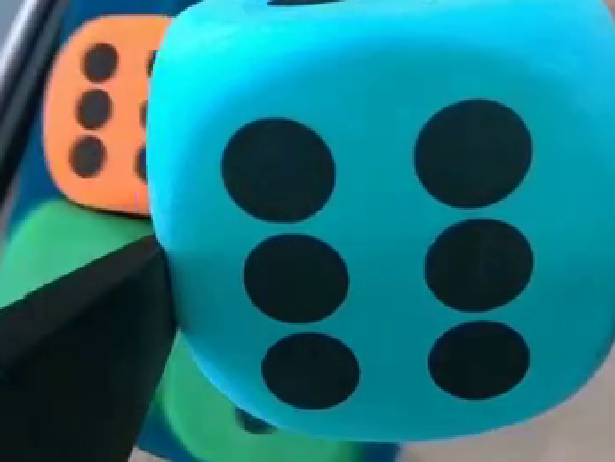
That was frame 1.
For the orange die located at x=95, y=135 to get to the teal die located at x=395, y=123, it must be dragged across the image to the right.
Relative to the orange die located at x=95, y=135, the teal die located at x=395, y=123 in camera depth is closer.
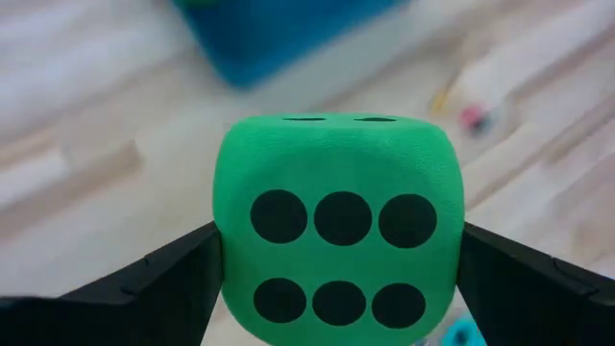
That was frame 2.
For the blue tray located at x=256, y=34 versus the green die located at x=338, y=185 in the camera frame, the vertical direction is up.
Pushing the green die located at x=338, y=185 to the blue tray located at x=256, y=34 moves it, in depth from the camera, farther
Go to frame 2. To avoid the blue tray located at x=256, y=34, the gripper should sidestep right.
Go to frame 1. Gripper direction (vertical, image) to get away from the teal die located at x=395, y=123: down.
